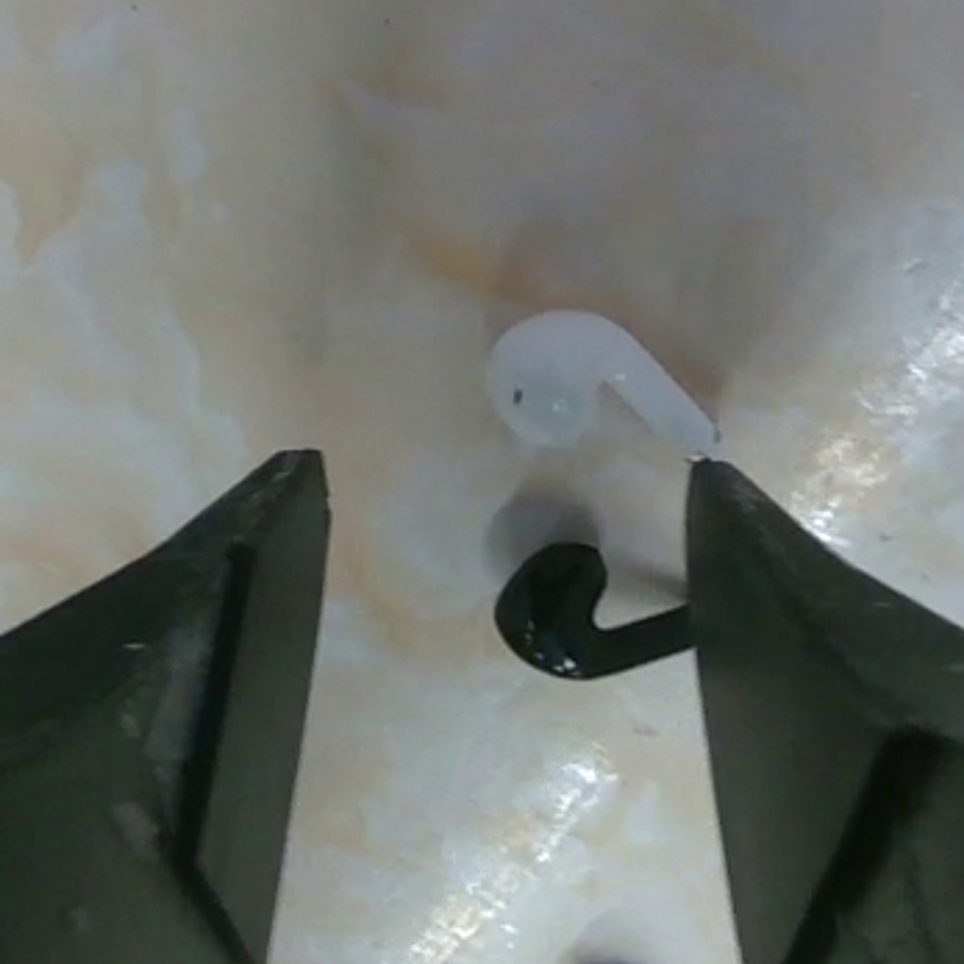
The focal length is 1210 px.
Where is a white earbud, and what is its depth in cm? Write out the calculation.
Location: (562, 351)
Opposite edges: (489, 374), (680, 387)
Span in pixels = √((680 - 489)² + (387 - 374)²) = 191 px
True span ≈ 2.5 cm
Distance from the camera = focal length · true span / span in pixels = 1210 · 2.5 / 191 = 15.8 cm
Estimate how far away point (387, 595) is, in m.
0.181
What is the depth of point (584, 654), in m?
0.165
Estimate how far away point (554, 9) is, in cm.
13.9
